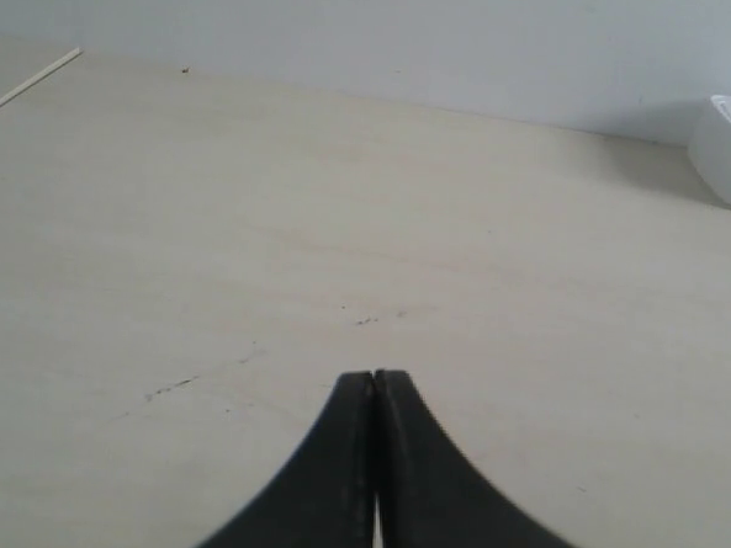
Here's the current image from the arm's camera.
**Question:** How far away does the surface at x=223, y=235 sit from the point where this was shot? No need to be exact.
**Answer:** 43 cm.

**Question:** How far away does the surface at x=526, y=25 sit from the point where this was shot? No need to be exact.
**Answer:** 59 cm.

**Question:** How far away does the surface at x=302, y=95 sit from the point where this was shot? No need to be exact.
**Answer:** 64 cm.

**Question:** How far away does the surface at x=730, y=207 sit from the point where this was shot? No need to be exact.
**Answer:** 56 cm.

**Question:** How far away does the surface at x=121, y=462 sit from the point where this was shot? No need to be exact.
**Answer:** 29 cm.

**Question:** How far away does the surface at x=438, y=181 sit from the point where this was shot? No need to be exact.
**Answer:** 53 cm.

